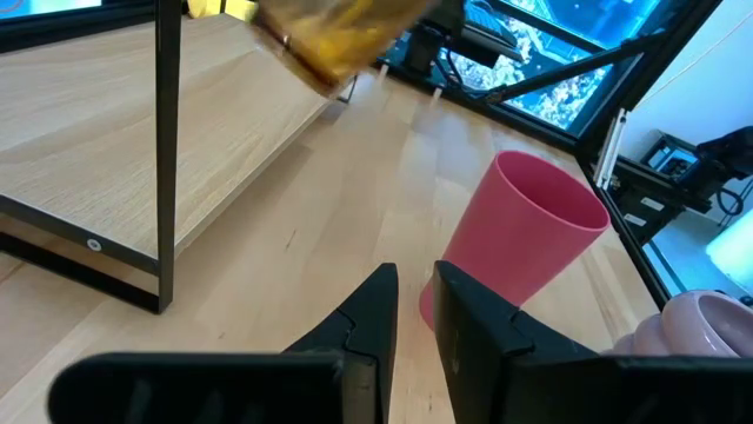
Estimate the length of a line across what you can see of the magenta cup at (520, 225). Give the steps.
True size ≈ 6.8 cm
Edges: (473, 195), (573, 259)
Apparent size = sqrt((573 - 473)^2 + (259 - 195)^2) = 119 px
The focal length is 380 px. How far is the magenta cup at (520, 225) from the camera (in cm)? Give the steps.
Distance from the camera = focal length * true size / apparent size = 380 * 6.8 / 119 = 21.7 cm
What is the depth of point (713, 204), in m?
0.758
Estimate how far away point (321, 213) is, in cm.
34.9
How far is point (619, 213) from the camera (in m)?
0.608
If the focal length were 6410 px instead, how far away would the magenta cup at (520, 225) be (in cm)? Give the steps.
Distance from the camera = focal length * true size / apparent size = 6410 * 6.8 / 119 = 366.3 cm
